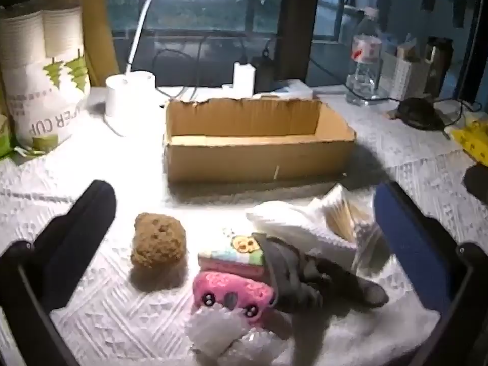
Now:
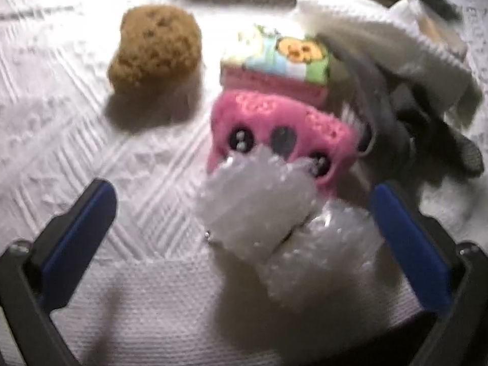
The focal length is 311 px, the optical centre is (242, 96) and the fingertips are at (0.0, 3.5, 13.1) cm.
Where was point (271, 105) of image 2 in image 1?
[225, 280]
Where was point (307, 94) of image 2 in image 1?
[250, 271]
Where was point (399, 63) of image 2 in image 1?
[308, 248]
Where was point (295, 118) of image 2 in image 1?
[238, 287]
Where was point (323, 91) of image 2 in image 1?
[260, 269]
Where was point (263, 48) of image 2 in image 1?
[224, 244]
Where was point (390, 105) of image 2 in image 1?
[298, 276]
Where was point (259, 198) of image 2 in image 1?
[214, 327]
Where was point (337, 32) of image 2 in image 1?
[271, 230]
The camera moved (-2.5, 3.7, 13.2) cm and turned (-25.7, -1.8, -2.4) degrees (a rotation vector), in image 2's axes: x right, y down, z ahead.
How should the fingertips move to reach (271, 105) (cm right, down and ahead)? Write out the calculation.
In image 1: (225, 280)
Lens distortion: too large to triangulate
Depth by eye ~ 14.7 cm
Right of the camera = (x - centre x) * depth / focal length = (271 - 242) * 14.7 / 311 = 1.4 cm
Down from the camera = (y - centre y) * depth / focal length = (105 - 96) * 14.7 / 311 = 0.4 cm
Offset = (right, down, depth) - fingertips = (1.4, 0.4, 14.7) - (0.0, 3.5, 13.1) = (1.4, -3.1, 1.6) cm
If I closed now, would that point be between the fingertips? no
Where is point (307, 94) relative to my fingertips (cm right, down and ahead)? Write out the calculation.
In image 1: (250, 271)
Lens distortion: noticeable, but triangulation still works here
With the camera's turn undone = (250, 271) rotated by (25.7, 1.8, 2.4) degrees = (255, 116)
Parallax in x = 255 - 307 = -52 px
Pixels from centre = 255 - 242 = 13 px
Depth = (focal length * move right - pixels from centre * move ahead) / parallax = (311 * (-2.5) - 13 * 13.2) / (-52) = (-777.5 - 171.6) / (-52) = -949.1 / (-52) = 18.3 cm
Right of the camera = (x - centre x) * depth / focal length = (307 - 242) * 18.3 / 311 = 3.8 cm
Down from the camera = (y - centre y) * depth / focal length = (94 - 96) * 18.3 / 311 = -0.1 cm
Offset = (right, down, depth) - fingertips = (3.8, -0.1, 18.3) - (0.0, 3.5, 13.1) = (3.8, -3.6, 5.2) cm
If I closed now, would that point be between the fingertips? no
